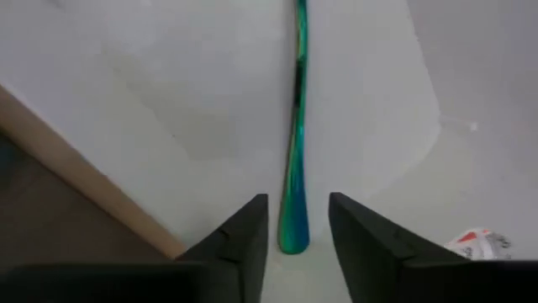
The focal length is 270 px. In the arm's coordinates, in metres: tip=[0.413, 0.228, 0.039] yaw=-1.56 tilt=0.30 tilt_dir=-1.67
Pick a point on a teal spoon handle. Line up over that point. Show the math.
Teal spoon handle: pixel (294, 169)
Going straight down, the gripper lands at: (271, 167)
Gap right in the image ≈ 0.012 m
Gap up in the image ≈ -0.002 m
Image right, in the arm's axes = (cos(yaw), sin(yaw)) = (cos(-1.56), sin(-1.56)) = (0.011, -1.000)
Image up, in the arm's axes = (-sin(yaw), cos(yaw)) = (1.000, 0.011)
Move = gap right × image right + gap up × image up = 0.012 × (0.011, -1.000) + (-0.002) × (1.000, 0.011) = (-0.002, -0.012) m
Target = tip + move = (0.413, 0.228) + (-0.002, -0.012) = (0.411, 0.216) m
Distance to move = √((-0.002)² + (-0.012)²) = 0.012 m
Lined up already (within 0.02 m)? 0.012 < 0.02, so yes
